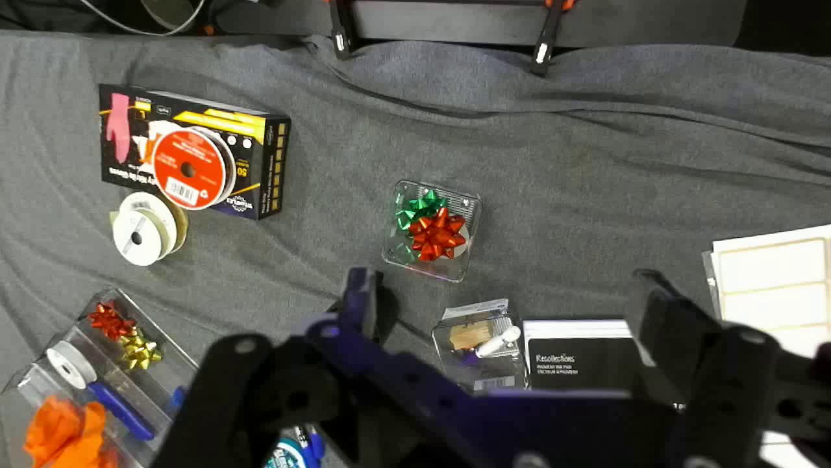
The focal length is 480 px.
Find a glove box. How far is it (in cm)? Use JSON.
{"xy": [272, 169], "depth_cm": 62.2}
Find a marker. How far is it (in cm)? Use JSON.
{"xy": [481, 351], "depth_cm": 59.8}
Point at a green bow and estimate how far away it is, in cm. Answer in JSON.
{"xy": [419, 207], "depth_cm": 59.6}
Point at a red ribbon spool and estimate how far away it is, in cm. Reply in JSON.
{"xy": [189, 167], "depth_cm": 58.5}
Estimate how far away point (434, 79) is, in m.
0.551
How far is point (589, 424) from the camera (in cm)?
8.8
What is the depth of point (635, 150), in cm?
54.1
